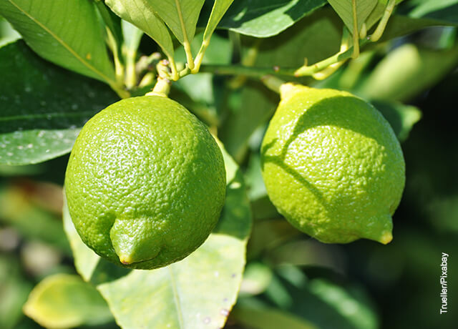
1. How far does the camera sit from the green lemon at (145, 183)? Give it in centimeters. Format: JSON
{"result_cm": 26.3}
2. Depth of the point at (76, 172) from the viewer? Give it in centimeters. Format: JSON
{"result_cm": 26.9}
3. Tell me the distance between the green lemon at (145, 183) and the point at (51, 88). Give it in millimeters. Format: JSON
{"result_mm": 93}
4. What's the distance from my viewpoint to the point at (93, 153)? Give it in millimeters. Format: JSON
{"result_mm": 268}
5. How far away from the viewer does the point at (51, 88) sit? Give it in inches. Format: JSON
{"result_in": 12.9}
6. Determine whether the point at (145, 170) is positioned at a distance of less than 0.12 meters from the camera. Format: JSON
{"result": false}
